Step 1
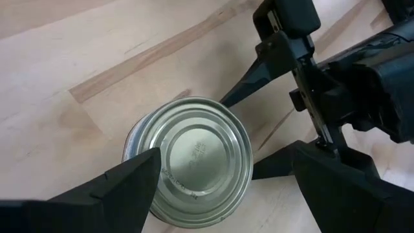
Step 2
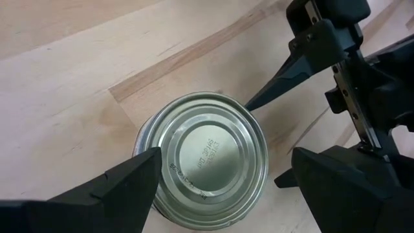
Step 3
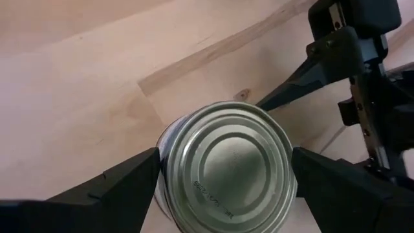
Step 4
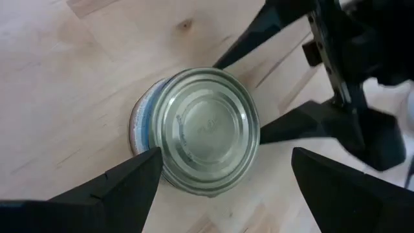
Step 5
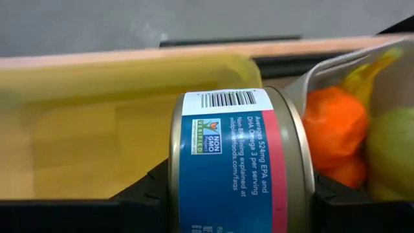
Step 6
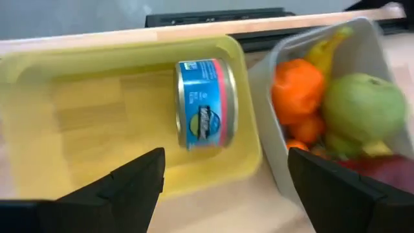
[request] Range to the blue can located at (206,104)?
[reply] Depth: 15.5 cm.
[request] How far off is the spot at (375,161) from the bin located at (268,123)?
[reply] 10.3 cm or so.
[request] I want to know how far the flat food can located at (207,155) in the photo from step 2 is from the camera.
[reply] The camera is 12.2 cm from the flat food can located at (207,155) in the photo from step 2.
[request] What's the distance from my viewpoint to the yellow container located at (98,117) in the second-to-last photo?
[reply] 18.4 cm.
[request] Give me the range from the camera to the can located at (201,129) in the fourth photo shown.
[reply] Somewhere near 12.5 cm.
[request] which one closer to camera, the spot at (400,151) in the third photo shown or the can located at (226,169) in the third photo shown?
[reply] That would be the can located at (226,169) in the third photo shown.
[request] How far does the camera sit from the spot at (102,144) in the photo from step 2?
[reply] 14.0 cm.
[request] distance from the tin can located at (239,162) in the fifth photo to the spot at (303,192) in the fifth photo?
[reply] Straight line: 2.4 cm.
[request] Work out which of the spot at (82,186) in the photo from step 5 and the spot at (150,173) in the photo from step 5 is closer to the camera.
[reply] The spot at (150,173) in the photo from step 5 sits closer.
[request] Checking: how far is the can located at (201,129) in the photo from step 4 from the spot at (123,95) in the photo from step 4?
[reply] Just about 6.3 cm.
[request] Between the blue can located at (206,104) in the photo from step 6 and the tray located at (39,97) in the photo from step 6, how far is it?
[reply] Close to 15.9 cm.
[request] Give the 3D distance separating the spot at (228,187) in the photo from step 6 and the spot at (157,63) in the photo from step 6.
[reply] approx 16.1 cm
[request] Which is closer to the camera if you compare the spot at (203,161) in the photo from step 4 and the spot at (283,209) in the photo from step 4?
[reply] It's the spot at (203,161) in the photo from step 4.
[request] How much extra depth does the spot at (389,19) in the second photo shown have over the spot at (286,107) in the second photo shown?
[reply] Around 11.4 cm deeper.
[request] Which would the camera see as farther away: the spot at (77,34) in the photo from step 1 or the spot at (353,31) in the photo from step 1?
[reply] The spot at (353,31) in the photo from step 1 sits farther back.
